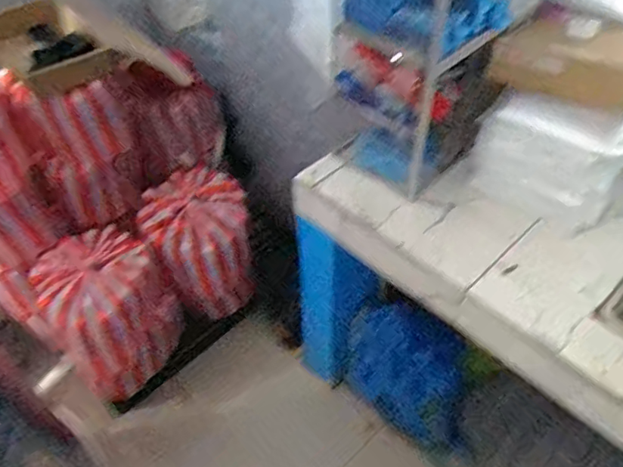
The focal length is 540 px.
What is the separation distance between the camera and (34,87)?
1.234 meters

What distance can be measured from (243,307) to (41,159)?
0.733 meters

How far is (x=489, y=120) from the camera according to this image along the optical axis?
1066 mm

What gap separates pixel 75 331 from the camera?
56.69 inches

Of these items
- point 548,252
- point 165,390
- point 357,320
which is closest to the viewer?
point 548,252

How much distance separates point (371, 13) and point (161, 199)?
2.885 ft

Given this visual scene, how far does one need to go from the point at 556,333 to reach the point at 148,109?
117.5 centimetres

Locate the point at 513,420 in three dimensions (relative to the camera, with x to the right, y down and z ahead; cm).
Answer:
(56.9, 52.7, 152.4)

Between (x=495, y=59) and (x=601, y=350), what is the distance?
1.835 ft

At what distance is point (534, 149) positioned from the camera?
102.2cm

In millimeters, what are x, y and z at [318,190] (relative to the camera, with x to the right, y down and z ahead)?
(16, -93, 1176)

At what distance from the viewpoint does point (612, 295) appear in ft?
3.186

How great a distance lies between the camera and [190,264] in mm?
1502

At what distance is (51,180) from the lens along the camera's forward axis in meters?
1.435

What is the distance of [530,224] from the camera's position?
1.043 m

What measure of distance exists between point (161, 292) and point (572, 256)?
1043 mm

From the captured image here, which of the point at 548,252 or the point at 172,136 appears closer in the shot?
the point at 548,252

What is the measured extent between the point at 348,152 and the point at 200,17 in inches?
32.98

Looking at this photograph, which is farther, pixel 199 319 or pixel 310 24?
pixel 199 319

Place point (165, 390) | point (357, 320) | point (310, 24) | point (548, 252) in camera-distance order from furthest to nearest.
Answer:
point (165, 390) > point (357, 320) > point (310, 24) > point (548, 252)

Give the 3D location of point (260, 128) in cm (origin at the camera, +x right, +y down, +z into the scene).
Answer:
(-15.2, -31.2, 161.4)

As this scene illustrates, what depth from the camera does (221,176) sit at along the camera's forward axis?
5.309ft

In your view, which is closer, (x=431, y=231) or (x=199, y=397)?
(x=431, y=231)
